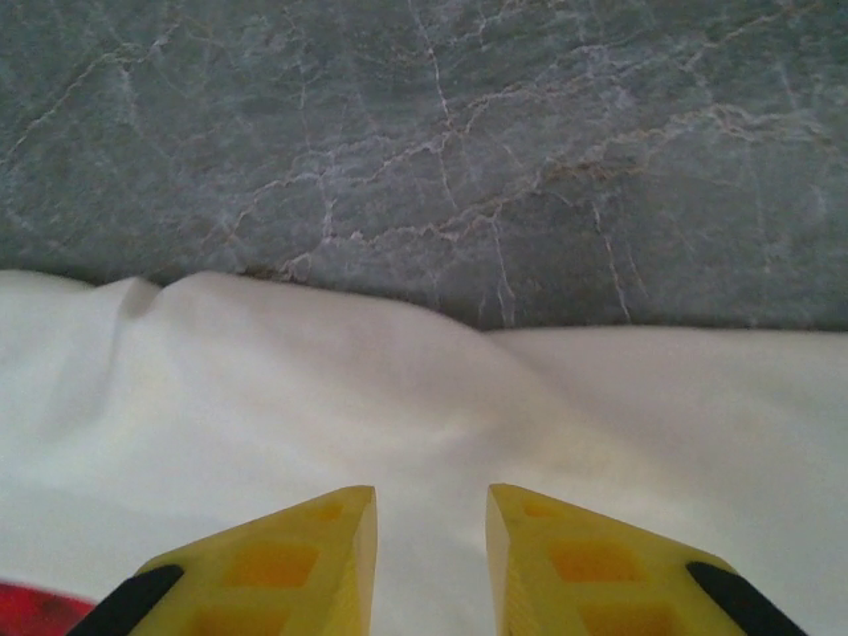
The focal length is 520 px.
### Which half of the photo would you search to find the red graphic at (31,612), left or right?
Left

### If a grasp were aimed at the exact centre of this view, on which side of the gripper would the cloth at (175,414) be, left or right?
Left

